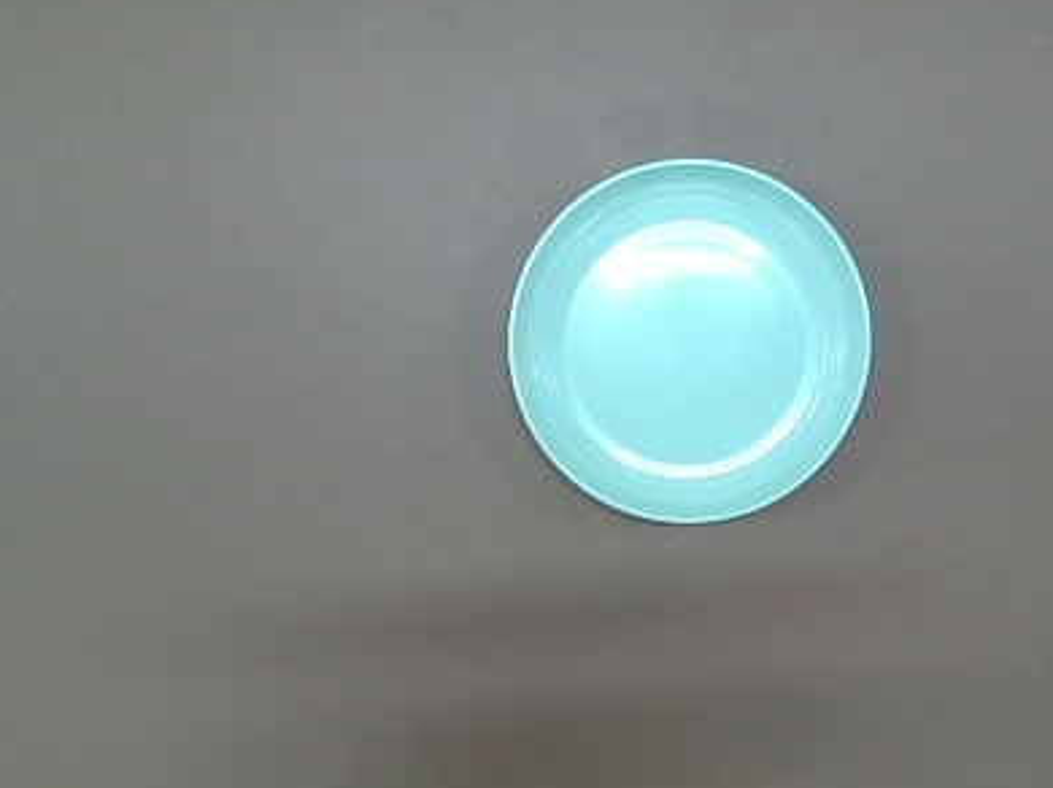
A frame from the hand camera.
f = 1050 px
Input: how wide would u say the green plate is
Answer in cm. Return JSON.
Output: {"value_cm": 19.6}
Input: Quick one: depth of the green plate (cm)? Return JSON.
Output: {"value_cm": 58.8}
